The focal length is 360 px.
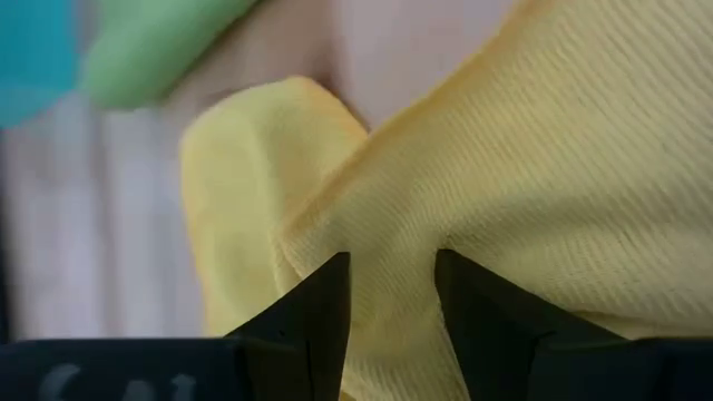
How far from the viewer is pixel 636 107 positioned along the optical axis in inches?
2.98

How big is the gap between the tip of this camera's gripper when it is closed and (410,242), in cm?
1.0

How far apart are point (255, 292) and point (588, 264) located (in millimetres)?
112

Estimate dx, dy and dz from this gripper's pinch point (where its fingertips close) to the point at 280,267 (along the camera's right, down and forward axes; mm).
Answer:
(-38, 3, 16)

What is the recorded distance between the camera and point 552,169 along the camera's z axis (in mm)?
82

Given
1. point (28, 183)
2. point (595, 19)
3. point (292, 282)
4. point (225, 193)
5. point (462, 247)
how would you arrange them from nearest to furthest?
1. point (595, 19)
2. point (462, 247)
3. point (292, 282)
4. point (225, 193)
5. point (28, 183)

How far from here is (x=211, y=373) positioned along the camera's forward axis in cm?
3.5

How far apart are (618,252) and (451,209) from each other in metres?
0.04

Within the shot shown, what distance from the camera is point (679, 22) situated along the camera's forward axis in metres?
0.07

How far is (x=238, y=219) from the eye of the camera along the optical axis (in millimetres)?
142

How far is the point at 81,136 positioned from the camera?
0.732ft

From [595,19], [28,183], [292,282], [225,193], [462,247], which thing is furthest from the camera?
[28,183]

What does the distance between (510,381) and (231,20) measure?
0.15 metres

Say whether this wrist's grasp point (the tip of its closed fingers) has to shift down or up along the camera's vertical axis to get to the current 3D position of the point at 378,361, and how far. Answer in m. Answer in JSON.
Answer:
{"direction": "down", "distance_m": 0.029}

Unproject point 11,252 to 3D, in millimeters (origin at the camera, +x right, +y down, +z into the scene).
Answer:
(-315, 44, 324)

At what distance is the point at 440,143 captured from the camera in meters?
0.10

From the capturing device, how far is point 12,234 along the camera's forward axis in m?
0.32

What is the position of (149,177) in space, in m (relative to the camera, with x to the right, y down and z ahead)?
(-0.109, -0.014, 0.185)

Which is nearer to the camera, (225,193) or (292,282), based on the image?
(292,282)

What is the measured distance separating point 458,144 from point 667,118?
0.04 m

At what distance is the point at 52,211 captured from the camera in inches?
10.27

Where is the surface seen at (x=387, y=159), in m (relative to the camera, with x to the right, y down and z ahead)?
(0.008, -0.013, 0.105)

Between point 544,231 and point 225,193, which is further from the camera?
point 225,193

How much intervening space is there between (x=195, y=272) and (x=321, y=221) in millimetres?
92

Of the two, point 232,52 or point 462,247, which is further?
point 232,52

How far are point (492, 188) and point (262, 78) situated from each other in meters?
0.09

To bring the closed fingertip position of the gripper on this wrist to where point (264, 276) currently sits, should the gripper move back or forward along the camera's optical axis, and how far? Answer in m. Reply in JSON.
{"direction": "forward", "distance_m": 0.029}
